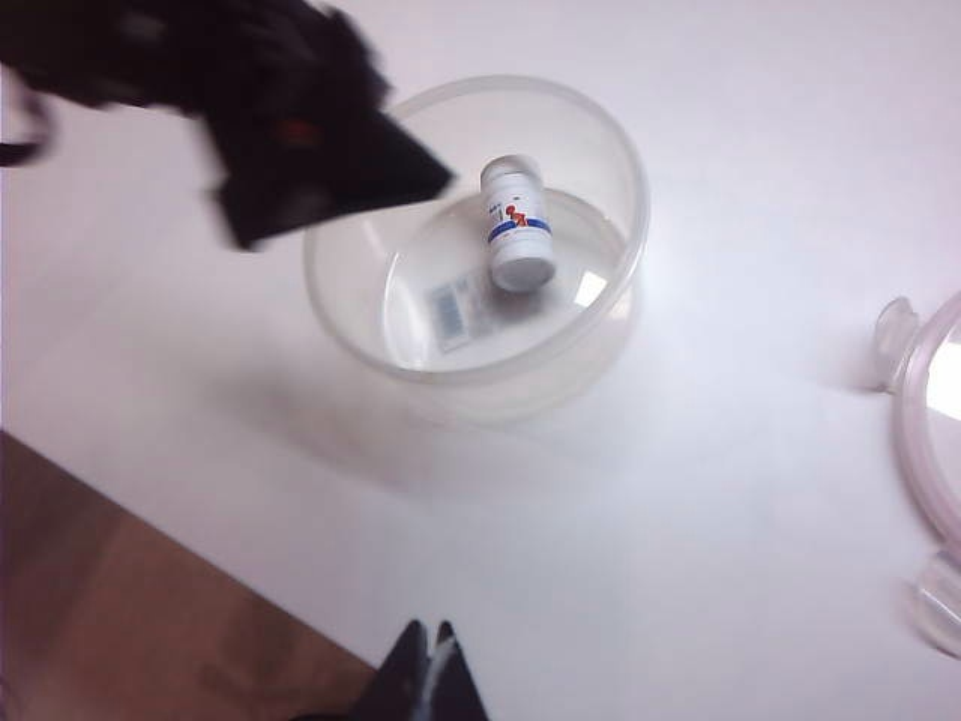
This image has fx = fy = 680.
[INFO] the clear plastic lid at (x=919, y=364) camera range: 288 mm.
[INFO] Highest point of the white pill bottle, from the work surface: 38 mm.
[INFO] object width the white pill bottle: 27 mm.
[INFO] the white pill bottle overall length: 70 mm.
